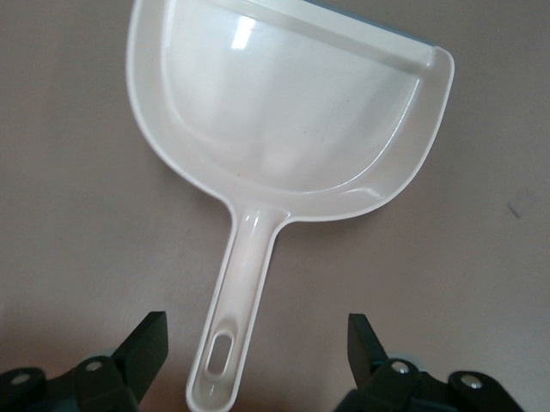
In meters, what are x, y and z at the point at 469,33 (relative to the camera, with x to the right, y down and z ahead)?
(0.161, -0.148, 0.277)

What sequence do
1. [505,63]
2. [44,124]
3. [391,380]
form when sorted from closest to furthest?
[391,380]
[44,124]
[505,63]

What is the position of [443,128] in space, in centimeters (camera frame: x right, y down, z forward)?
(14.3, -7.0, 28.6)

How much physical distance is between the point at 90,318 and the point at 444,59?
360 mm

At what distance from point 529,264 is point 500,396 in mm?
278

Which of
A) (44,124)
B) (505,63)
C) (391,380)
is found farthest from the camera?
(505,63)

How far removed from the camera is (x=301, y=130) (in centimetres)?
27.1

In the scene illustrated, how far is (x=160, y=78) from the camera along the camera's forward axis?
249 mm

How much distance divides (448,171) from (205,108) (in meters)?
0.21

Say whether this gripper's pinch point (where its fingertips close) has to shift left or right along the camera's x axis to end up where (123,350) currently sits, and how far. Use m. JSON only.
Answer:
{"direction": "left", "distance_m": 0.045}

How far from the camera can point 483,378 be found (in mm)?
97

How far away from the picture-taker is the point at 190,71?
0.842 ft

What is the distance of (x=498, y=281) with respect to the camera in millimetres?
308

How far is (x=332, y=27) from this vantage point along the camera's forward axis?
0.866 feet

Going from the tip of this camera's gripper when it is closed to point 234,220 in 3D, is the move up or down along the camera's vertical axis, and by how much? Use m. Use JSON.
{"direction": "up", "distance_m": 0.055}

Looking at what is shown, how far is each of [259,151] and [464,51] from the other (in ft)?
0.64

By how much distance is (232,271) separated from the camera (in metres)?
0.25

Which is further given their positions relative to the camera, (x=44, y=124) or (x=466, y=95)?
(x=466, y=95)

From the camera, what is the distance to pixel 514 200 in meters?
0.30

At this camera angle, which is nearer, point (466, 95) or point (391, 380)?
point (391, 380)

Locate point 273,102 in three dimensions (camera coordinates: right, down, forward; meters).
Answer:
(-0.003, -0.086, 0.266)

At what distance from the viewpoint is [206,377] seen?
0.25 meters

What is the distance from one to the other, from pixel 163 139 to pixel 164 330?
5.21 inches

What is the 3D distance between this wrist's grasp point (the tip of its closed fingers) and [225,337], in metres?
0.11

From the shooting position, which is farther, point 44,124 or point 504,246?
point 504,246

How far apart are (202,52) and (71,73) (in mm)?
101

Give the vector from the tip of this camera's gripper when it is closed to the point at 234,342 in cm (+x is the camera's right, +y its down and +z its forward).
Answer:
(-2.4, 4.1, 9.5)
